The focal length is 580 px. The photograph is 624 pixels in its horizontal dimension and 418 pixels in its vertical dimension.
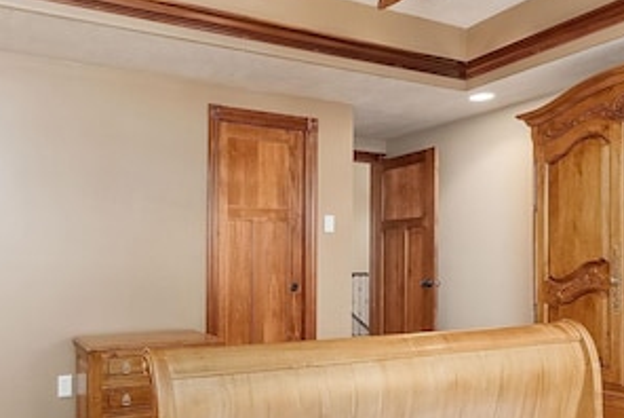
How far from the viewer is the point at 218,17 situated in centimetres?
313

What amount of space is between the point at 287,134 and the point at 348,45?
33.6 inches

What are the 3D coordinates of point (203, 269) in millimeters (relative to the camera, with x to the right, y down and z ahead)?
(-735, 403, 3752)

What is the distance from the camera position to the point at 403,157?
18.0ft

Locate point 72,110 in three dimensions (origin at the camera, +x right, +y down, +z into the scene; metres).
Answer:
(-1.44, -0.58, 3.34)

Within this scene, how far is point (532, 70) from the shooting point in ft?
12.9

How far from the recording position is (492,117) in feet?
15.9

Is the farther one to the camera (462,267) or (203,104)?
(462,267)

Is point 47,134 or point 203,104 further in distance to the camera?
point 203,104

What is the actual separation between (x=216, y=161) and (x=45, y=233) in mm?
1211

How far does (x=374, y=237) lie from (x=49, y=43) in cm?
357

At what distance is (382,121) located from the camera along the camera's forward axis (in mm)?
5107

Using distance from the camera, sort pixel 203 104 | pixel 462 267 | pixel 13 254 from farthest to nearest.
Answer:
pixel 462 267 → pixel 203 104 → pixel 13 254

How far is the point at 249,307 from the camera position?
3.95 meters

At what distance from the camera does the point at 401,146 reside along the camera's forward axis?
18.6 feet

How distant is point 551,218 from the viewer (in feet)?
12.1

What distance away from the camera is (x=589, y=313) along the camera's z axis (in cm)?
340

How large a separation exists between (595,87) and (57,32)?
284 cm

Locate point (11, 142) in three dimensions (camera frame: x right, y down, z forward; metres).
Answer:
(-1.71, -0.38, 3.11)

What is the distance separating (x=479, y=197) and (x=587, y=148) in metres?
1.35

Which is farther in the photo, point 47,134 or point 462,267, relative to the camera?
point 462,267

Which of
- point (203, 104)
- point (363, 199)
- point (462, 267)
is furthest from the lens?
point (363, 199)

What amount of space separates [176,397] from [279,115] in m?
3.17
